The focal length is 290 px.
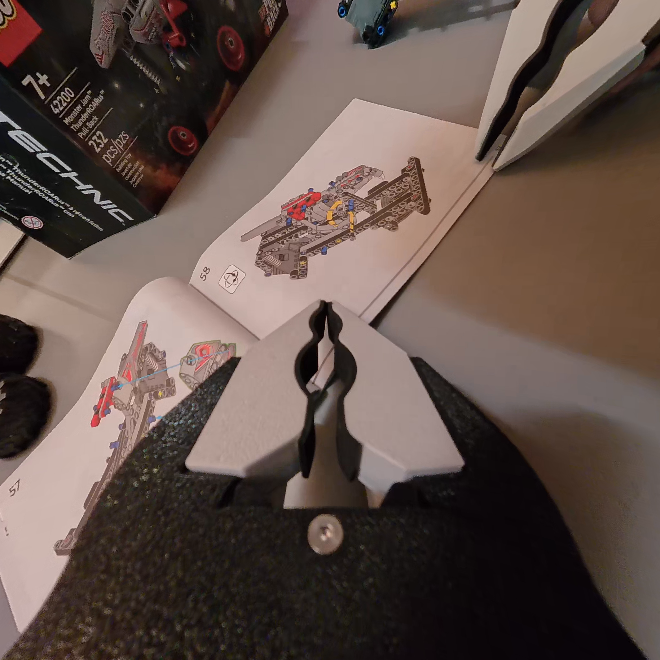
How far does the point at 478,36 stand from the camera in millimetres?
224

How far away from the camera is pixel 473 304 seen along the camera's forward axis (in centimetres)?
15.3

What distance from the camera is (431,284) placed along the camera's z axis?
163 millimetres

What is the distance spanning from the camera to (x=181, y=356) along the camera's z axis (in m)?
0.161

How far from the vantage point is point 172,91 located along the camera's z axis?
22.6cm

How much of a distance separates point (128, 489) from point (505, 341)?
155 mm

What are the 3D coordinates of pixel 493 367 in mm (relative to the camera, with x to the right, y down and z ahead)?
(79, 18, 139)

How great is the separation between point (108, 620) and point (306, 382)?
0.234 ft

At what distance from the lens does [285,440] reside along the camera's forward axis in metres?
0.069

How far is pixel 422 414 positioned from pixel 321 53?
33.3 centimetres

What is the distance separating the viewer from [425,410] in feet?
0.256

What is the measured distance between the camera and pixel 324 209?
200 millimetres

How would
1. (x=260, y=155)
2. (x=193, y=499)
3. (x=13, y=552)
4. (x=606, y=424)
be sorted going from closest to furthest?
(x=193, y=499) < (x=606, y=424) < (x=13, y=552) < (x=260, y=155)

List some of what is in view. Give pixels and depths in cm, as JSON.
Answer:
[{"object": "grey table", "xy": [543, 288], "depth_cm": 14.7}, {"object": "open instruction booklet", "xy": [356, 145], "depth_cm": 21.4}, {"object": "partly built lego model", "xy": [371, 11], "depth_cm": 23.6}, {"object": "black product box", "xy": [75, 112], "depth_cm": 18.0}]

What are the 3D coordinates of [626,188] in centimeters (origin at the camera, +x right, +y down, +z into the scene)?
(15.5, -7.4, 15.4)

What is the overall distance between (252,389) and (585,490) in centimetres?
13.6

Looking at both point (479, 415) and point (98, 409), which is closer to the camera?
point (479, 415)

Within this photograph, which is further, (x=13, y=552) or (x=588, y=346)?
(x=13, y=552)
